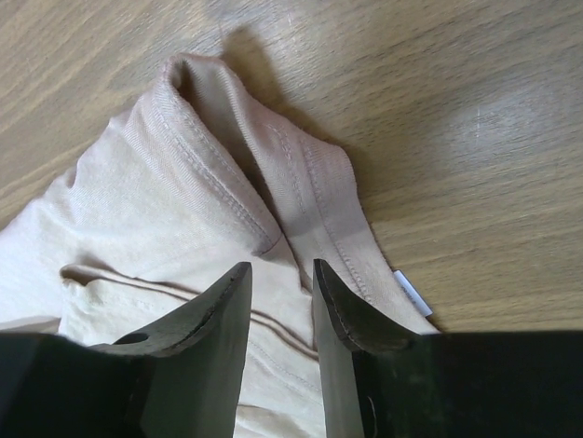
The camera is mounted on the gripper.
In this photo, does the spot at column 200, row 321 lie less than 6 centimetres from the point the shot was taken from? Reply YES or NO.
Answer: NO.
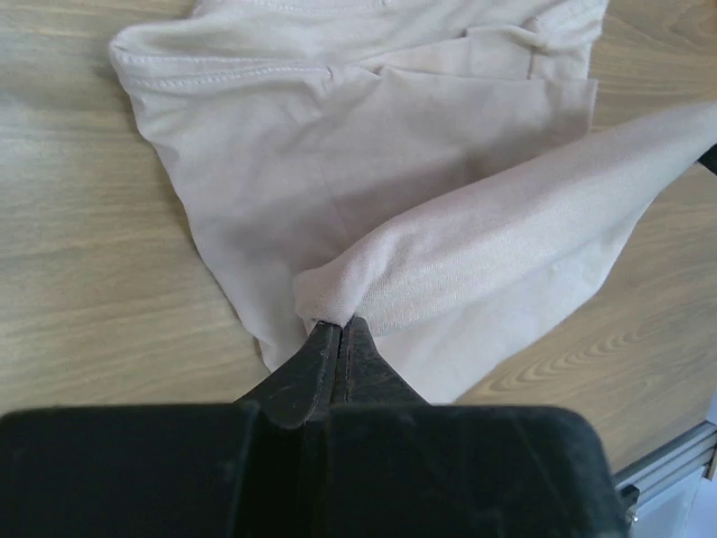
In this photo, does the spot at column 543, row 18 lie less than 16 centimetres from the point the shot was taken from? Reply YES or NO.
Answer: NO.
